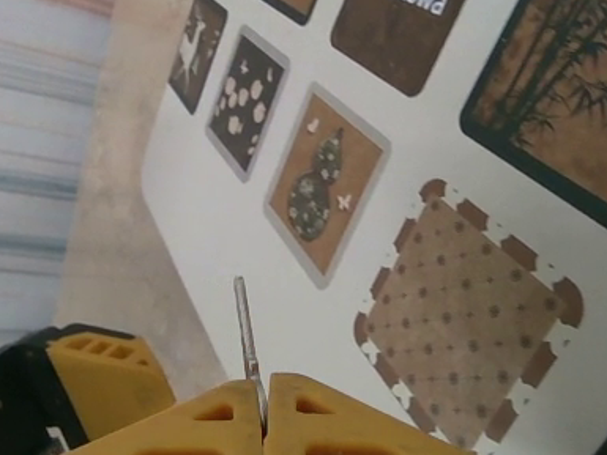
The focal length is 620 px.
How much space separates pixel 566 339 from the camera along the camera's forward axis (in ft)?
0.309

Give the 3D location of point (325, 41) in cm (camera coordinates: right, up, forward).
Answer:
(0.5, 4.7, 15.3)

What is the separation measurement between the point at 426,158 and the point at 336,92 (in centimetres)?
3.6

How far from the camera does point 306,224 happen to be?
0.500 ft

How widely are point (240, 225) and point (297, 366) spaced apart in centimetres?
4.8

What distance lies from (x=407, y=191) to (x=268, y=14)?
0.275ft

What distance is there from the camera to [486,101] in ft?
0.360

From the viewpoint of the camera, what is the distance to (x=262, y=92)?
0.580 ft

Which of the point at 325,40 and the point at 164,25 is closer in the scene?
the point at 325,40

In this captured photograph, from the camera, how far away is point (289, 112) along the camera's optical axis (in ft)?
0.539

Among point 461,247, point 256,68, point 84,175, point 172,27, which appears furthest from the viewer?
point 84,175

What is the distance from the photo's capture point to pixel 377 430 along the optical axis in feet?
0.253

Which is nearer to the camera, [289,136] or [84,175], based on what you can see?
[289,136]

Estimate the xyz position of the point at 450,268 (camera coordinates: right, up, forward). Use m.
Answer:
(0.026, -0.007, 0.114)

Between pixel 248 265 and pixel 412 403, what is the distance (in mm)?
70

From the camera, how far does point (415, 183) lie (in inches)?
4.83

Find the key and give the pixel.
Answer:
(248,347)

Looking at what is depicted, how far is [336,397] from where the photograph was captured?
8.6cm
